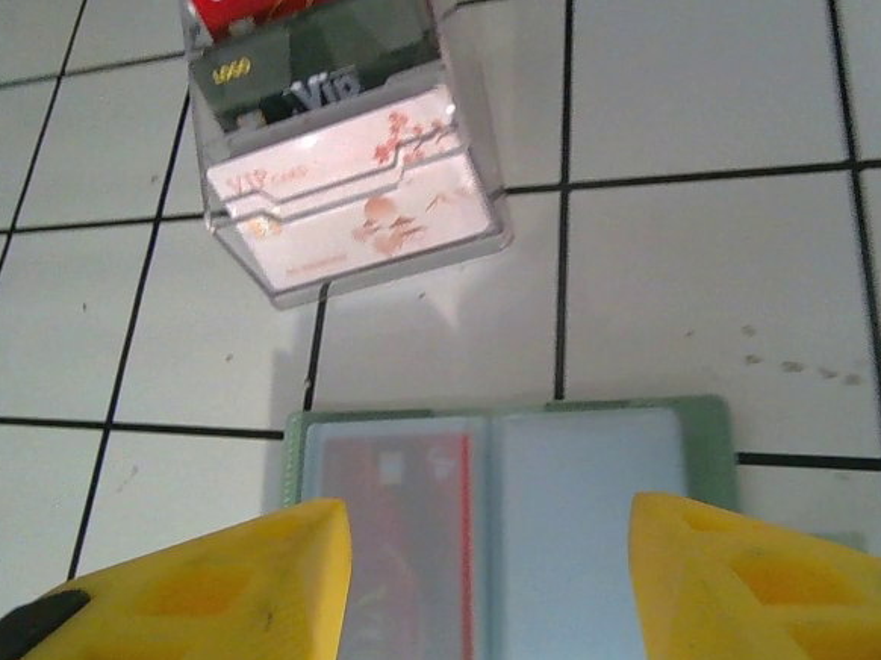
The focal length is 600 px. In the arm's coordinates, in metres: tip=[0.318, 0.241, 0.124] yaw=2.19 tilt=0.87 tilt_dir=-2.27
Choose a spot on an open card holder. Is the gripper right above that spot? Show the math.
Open card holder: pixel (512, 506)
Going straight down, the gripper lands at: (579, 532)
Error right in the image ≈ -0.021 m
Error up in the image ≈ 0.009 m
Image right, in the arm's axes = (cos(yaw), sin(yaw)) = (cos(2.19), sin(2.19)) = (-0.580, 0.814)
Image up, in the arm's axes = (-sin(yaw), cos(yaw)) = (-0.814, -0.580)
Move = error right × image right + error up × image up = -0.021 × (-0.580, 0.814) + 0.009 × (-0.814, -0.580) = (0.005, -0.022) m
Target = tip + move = (0.318, 0.241) + (0.005, -0.022) = (0.323, 0.219) m
Length of the move = √(0.005² + (-0.022)²) = 0.023 m
Lined up (within 0.02 m)? 0.023 ≥ 0.02, so no
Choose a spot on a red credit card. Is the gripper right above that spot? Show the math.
Red credit card: pixel (395, 515)
Going straight down, the gripper lands at: (579, 532)
Error right in the image ≈ -0.061 m
Error up in the image ≈ 0.007 m
Image right, in the arm's axes = (cos(yaw), sin(yaw)) = (cos(2.19), sin(2.19)) = (-0.580, 0.814)
Image up, in the arm's axes = (-sin(yaw), cos(yaw)) = (-0.814, -0.580)
Move = error right × image right + error up × image up = -0.061 × (-0.580, 0.814) + 0.007 × (-0.814, -0.580) = (0.030, -0.054) m
Target = tip + move = (0.318, 0.241) + (0.030, -0.054) = (0.348, 0.187) m
Length of the move = √(0.030² + (-0.054)²) = 0.062 m
Lined up (within 0.02 m)? 0.062 ≥ 0.02, so no
